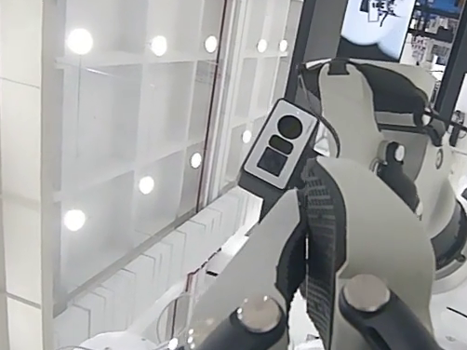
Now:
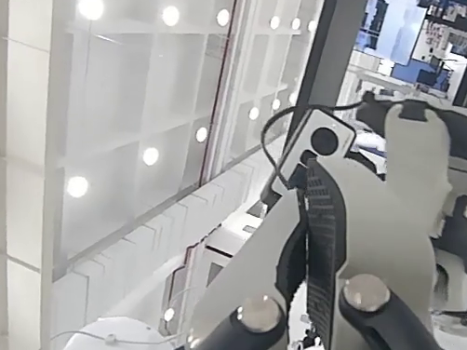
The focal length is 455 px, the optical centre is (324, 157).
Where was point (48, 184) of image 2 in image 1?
[45, 219]
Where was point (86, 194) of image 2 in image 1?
[83, 226]
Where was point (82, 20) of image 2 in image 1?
[71, 55]
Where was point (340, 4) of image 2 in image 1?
[314, 23]
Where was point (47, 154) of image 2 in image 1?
[43, 189]
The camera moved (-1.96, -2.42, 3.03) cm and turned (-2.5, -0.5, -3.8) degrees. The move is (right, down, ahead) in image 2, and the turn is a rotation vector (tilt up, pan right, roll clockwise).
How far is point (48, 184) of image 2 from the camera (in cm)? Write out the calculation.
Match in image 1: (45, 219)
Lens distortion: small
Corrected for the turn = (45, 219) rotated by (2.5, 0.5, 3.8) degrees = (49, 180)
Shift in y = 180 - 184 = -4 px, too small to triangulate
Depth ≈ 307.0 cm
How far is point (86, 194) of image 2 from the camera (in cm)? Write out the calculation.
Match in image 1: (83, 226)
Lens distortion: small
Corrected for the turn = (83, 226) rotated by (2.5, 0.5, 3.8) degrees = (86, 190)
Shift in y = 190 - 194 = -4 px, too small to triangulate
Depth ≈ 383.4 cm
